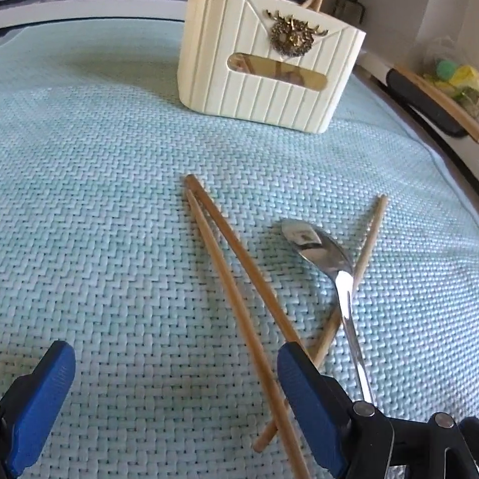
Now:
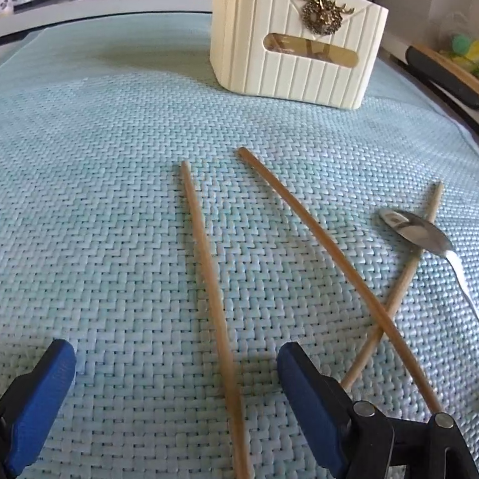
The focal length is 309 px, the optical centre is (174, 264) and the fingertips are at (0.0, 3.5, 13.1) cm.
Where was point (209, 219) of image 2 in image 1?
[141, 250]
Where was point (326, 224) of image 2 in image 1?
[264, 258]
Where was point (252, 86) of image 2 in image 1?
[213, 106]
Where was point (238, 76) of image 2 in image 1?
[199, 95]
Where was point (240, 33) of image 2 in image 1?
[205, 52]
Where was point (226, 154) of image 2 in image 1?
[171, 179]
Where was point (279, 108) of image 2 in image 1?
[238, 130]
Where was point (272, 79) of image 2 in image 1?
[233, 100]
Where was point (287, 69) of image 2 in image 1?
[250, 90]
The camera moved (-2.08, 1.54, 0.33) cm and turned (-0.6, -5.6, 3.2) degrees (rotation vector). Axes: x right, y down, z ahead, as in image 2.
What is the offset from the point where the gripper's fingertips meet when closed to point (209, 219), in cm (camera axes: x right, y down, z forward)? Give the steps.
In image 1: (141, 250)
Lens distortion: small
With the camera's turn undone = (141, 250) rotated by (0.6, 5.6, -3.2) degrees = (170, 248)
Parallax in x = 170 - 209 = -39 px
Pixels from centre = 170 - 174 = -4 px
Depth = (focal length * move right - pixels from centre * move ahead) / parallax = (309 * (-2.08) - (-4) * 0.33) / (-39) = (-642.72 - (-1.32)) / (-39) = -641.4 / (-39) = 16.4 cm
Right of the camera = (x - centre x) * depth / focal length = (209 - 174) * 16.4 / 309 = 1.9 cm
Down from the camera = (y - centre y) * depth / focal length = (219 - 264) * 16.4 / 309 = -2.4 cm
From the fingertips = (right, down, depth) - fingertips = (1.9, -2.4, 16.4) - (0.0, 3.5, 13.1) = (1.9, -5.9, 3.3) cm
Between the fingers? no
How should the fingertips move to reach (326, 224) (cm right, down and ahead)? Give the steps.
In image 1: (264, 258)
Lens distortion: too large to triangulate
Estimated depth: about 16.4 cm
Right of the camera: about 8.9 cm
Down from the camera: about -2.3 cm
From the fingertips = (right, down, depth) - fingertips = (8.9, -2.3, 16.4) - (0.0, 3.5, 13.1) = (8.9, -5.8, 3.3) cm
Between the fingers? no
